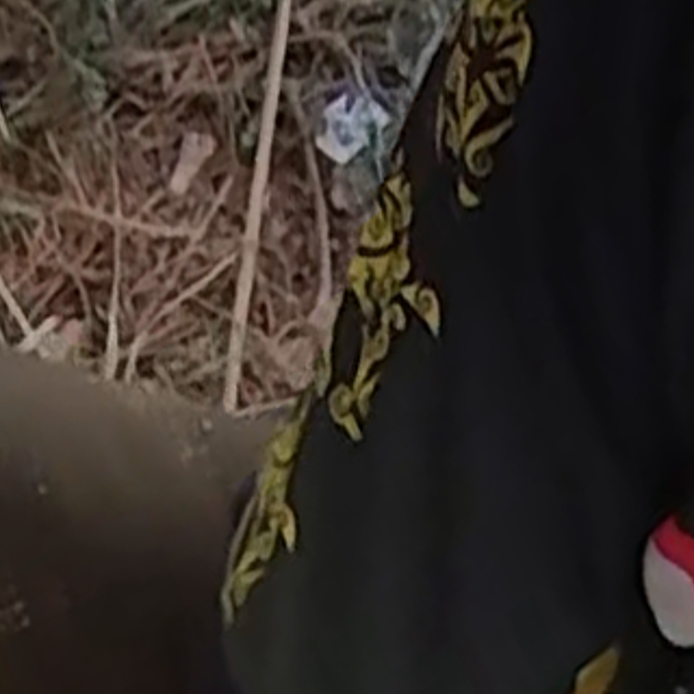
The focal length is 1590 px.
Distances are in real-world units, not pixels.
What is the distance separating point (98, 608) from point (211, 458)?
55 mm

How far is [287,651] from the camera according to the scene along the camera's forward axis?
1.063ft

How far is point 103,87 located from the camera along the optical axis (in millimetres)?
1025

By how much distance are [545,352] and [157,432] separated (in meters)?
0.218

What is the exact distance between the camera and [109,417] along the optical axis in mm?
472

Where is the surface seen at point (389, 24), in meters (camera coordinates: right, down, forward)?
(0.027, -0.209, 1.041)

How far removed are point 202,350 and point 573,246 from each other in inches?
27.20

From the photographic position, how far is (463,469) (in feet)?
0.962

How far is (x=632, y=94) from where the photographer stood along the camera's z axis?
24.1 centimetres

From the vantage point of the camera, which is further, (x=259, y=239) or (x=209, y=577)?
(x=259, y=239)

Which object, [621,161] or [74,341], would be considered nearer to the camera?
[621,161]

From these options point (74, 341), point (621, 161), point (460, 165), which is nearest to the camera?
point (621, 161)

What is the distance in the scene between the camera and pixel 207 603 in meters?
0.476

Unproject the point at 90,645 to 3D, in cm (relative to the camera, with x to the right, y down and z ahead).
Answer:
(-7.6, 8.8, 46.6)

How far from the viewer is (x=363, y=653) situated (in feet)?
1.030

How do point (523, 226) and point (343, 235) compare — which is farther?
point (343, 235)

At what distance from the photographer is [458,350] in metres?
0.287

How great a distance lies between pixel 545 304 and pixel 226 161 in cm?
75.7

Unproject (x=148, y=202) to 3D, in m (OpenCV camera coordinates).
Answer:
(-0.125, -0.091, 1.006)

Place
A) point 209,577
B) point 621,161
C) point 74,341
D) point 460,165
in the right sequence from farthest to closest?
point 74,341
point 209,577
point 460,165
point 621,161

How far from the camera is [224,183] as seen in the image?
3.280 feet

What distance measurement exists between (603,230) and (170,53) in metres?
0.810

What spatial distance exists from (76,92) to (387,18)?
206mm
